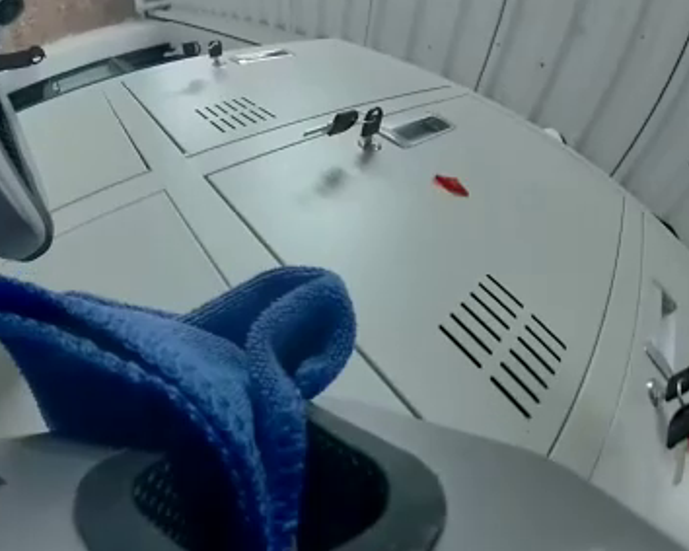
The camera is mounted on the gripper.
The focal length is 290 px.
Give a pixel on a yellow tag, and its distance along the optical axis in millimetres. no yellow tag visible
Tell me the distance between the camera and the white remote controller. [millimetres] white remote controller not found
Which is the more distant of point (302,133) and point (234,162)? point (302,133)
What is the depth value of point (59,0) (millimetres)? 1494 mm
